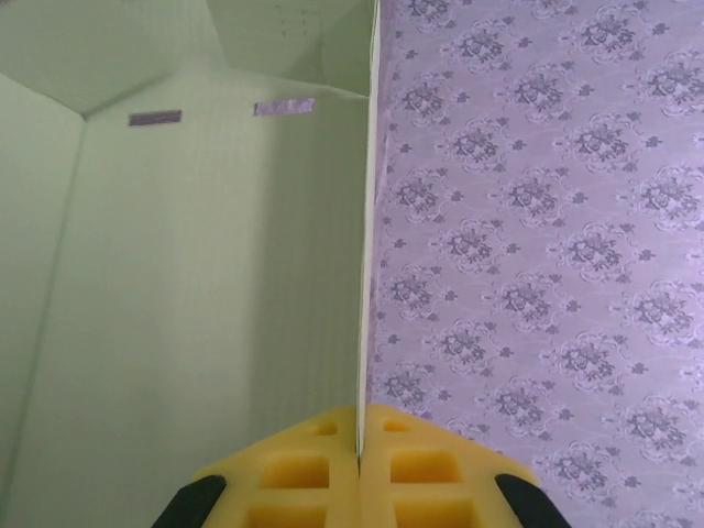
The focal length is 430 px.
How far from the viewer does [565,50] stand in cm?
46.8

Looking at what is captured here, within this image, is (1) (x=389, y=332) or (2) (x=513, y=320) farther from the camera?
(1) (x=389, y=332)

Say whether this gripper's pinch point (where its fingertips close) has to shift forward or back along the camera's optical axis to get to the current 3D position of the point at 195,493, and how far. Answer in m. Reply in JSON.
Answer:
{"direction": "back", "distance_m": 0.033}

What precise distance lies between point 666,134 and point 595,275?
16.0 cm

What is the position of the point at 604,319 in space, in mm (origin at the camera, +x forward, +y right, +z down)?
(450, 265, 58)

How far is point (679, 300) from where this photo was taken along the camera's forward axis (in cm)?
43.0

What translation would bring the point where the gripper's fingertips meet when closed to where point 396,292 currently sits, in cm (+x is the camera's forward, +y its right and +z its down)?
(42.8, 5.1, -0.2)

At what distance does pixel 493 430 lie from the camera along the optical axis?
0.48 m

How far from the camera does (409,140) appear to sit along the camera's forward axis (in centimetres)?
52.0

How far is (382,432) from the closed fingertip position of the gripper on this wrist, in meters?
0.02

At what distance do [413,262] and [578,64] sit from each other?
0.28 meters

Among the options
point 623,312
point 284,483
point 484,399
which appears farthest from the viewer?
point 484,399

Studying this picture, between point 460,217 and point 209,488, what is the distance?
470 millimetres

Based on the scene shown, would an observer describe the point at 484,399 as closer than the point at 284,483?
No

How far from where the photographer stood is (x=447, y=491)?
0.06 m

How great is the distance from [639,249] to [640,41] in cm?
21.9

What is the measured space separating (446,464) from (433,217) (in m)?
0.46

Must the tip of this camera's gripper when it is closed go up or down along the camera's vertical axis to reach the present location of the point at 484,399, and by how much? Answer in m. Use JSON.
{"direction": "down", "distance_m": 0.118}

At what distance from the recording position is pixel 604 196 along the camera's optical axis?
453 mm

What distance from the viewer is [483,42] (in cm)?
49.6

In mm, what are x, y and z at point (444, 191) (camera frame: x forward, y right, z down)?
(506, 108, -85)

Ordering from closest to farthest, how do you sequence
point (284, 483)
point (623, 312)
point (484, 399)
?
point (284, 483)
point (623, 312)
point (484, 399)

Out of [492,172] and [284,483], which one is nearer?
[284,483]

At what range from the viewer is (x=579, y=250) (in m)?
0.46

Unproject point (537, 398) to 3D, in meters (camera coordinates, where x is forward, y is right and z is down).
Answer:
(0.469, 0.202, 0.147)

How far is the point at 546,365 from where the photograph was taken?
46.7 cm

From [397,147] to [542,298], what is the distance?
0.24m
